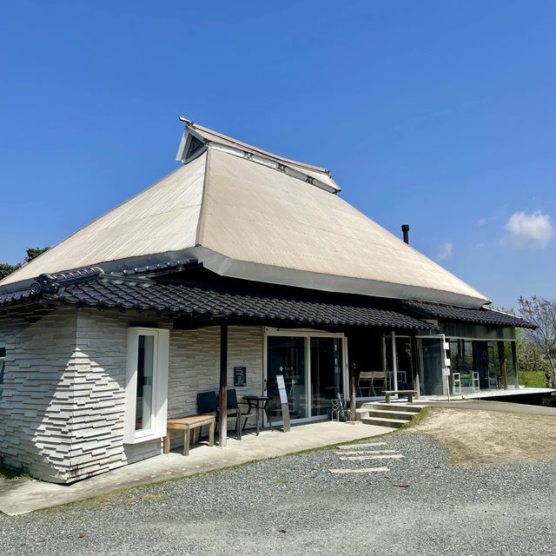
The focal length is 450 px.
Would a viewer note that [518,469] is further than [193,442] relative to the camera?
No

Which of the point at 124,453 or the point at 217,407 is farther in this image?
the point at 217,407

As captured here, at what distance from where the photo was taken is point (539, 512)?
4961 mm

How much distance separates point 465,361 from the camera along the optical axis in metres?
15.8

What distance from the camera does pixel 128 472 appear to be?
7035mm

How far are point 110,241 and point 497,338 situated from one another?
14207 millimetres

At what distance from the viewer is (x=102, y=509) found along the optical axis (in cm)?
538

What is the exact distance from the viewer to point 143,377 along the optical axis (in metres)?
8.00

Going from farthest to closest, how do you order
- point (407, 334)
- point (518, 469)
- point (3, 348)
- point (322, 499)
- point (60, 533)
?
point (407, 334) > point (3, 348) > point (518, 469) > point (322, 499) > point (60, 533)

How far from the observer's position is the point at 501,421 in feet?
32.1

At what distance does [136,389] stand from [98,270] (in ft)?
6.89

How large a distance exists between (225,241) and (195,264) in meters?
1.11

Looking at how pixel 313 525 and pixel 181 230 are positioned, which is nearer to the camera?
pixel 313 525

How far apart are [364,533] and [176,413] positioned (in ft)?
17.1

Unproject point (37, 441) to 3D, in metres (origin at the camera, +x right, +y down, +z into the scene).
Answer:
(-3.69, 2.51, 6.98)

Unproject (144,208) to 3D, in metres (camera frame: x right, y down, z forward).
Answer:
(-3.97, -2.06, 13.52)

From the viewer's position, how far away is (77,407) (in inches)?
266

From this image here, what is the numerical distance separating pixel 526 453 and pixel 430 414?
3.07 meters

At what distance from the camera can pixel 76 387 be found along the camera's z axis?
679 centimetres

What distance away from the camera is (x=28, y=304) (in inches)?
277

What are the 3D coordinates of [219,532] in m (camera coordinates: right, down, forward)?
(-0.59, 2.58, 4.60)

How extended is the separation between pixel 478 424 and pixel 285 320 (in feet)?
15.5

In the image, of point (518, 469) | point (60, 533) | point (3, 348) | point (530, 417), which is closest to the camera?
point (60, 533)
